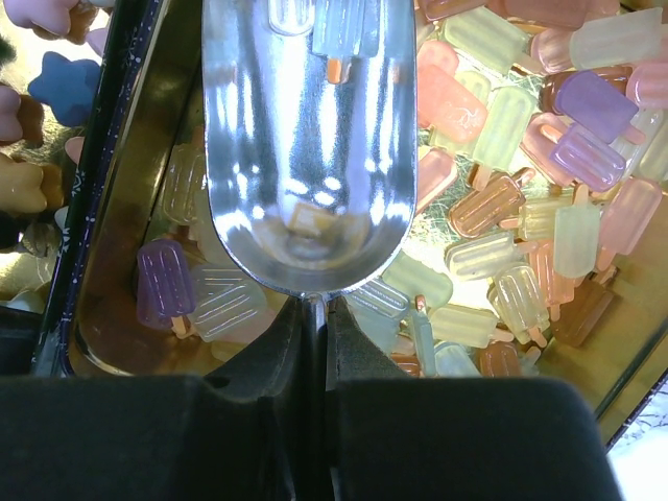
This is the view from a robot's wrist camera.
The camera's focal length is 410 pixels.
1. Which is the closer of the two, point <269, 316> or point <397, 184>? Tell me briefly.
I'd say point <397, 184>.
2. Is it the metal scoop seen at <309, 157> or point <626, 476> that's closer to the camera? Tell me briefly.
The closer one is the metal scoop seen at <309, 157>.
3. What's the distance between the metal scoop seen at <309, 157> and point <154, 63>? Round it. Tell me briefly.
They're about 5 centimetres apart.
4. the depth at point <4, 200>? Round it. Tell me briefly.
Its depth is about 14 centimetres.
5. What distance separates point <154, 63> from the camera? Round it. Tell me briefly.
Roughly 10 centimetres.
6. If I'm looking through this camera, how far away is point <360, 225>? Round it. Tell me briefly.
Estimated at 12 centimetres.
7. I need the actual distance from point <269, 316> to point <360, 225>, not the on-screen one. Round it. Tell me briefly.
Looks like 6 centimetres.
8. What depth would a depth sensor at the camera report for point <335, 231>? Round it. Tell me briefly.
About 12 centimetres.
